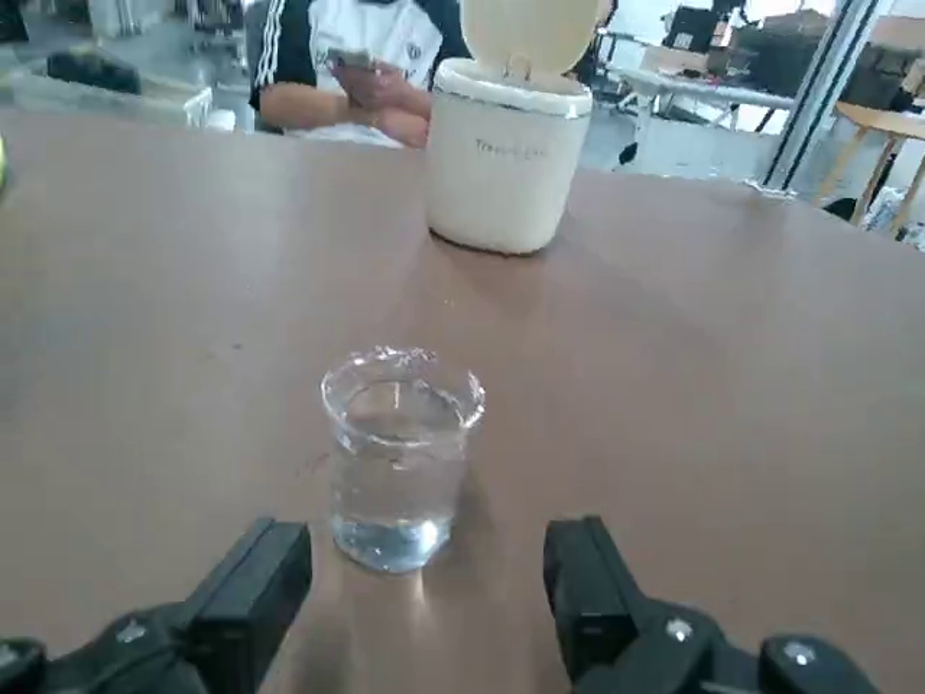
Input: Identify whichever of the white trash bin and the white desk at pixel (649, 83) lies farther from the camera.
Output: The white desk
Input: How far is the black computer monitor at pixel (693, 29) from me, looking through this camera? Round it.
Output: Roughly 229cm
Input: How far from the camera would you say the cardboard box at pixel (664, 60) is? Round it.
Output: Roughly 234cm
